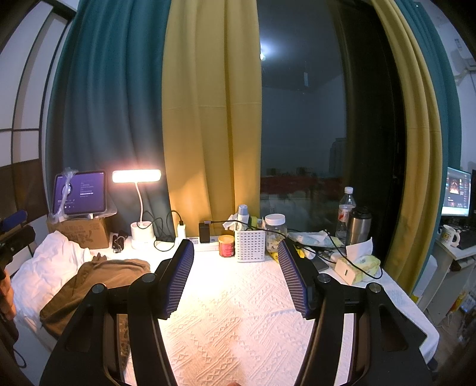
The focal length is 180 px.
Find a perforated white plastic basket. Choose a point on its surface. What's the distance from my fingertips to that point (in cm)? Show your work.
Where the fingertips would meet: at (237, 244), depth ≈ 12.9 cm
Perforated white plastic basket: at (250, 243), depth ≈ 55.5 cm
Ahead = object depth − fingertip depth = 55.5 − 12.9 = 42.6 cm
Right of the fingertips ≈ 4.3 cm
Down from the fingertips ≈ 11.8 cm
Total distance = √(ahead² + right² + down²) = √(42.6² + 4.3² + 11.8²) = 44.4 cm
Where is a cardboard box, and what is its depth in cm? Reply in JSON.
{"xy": [89, 233], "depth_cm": 50.6}
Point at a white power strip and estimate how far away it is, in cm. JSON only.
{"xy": [212, 246], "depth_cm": 63.7}
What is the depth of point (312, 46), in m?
0.720
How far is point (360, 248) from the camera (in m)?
0.411
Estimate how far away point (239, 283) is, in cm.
47.1
